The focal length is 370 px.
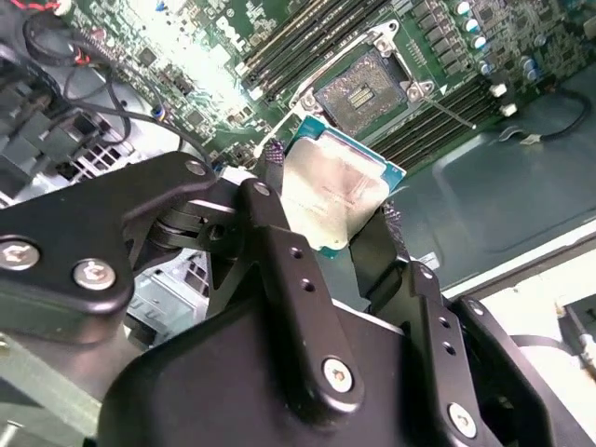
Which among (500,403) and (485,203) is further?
(485,203)

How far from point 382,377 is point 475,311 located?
5.1cm

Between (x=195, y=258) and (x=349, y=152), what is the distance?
254 mm

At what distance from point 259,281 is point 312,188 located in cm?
6.3

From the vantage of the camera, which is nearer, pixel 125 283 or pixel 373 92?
pixel 125 283

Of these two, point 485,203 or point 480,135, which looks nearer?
point 485,203

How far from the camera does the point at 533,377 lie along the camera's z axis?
91 mm

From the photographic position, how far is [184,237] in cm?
10.2

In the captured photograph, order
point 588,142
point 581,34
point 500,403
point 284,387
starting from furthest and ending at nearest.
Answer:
point 581,34, point 588,142, point 500,403, point 284,387

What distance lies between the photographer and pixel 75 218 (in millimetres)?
69

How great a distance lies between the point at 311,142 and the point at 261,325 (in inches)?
3.14

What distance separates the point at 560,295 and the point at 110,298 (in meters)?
0.537

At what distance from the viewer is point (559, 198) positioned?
0.227 meters

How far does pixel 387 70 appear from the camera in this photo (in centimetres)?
28.8

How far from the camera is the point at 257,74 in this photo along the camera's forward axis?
0.289 metres

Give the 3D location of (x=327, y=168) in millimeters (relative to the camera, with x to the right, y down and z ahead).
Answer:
(12, -20, 139)

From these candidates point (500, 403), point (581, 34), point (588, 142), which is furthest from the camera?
point (581, 34)

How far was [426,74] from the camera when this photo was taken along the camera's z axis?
291 mm

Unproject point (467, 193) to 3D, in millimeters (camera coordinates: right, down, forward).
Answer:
(132, -22, 284)

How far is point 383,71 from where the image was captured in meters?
0.288

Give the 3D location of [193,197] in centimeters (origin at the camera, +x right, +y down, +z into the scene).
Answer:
(-2.8, -0.6, 9.9)

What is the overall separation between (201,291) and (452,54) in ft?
0.940

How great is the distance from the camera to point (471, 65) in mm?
286
